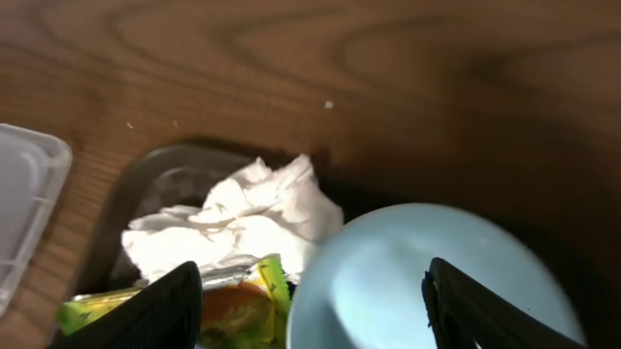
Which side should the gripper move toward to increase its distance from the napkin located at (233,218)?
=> right
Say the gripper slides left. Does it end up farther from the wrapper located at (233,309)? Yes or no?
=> no
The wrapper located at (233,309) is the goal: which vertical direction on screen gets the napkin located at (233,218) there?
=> down
